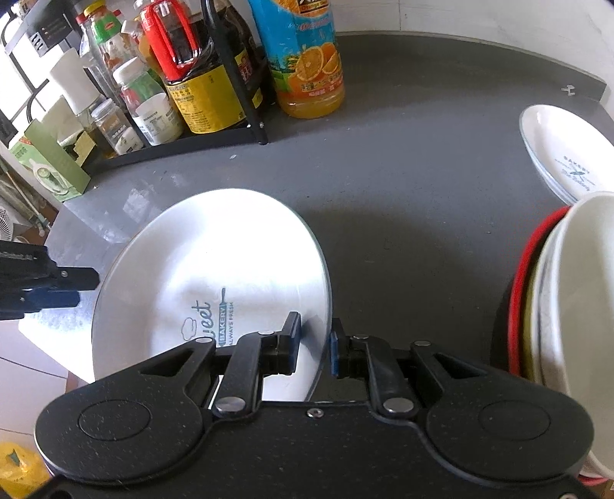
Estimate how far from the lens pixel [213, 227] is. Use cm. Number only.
19.9
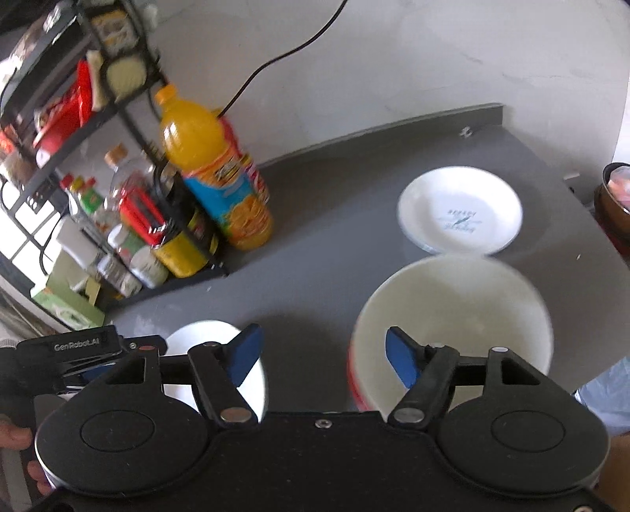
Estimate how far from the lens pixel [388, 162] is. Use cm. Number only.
50.9
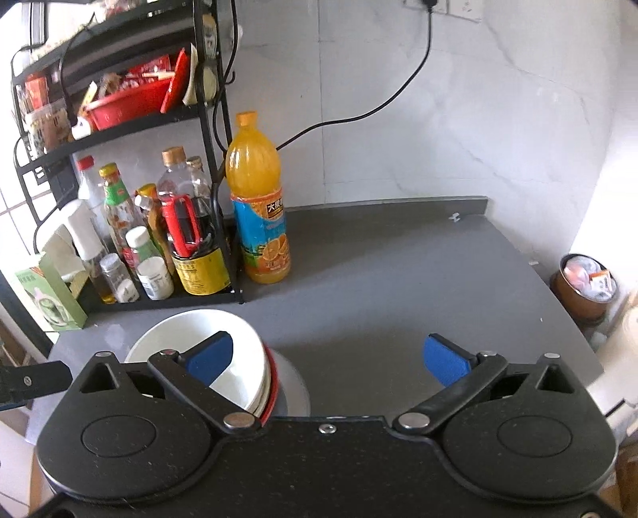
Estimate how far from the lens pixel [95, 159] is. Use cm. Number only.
45.5
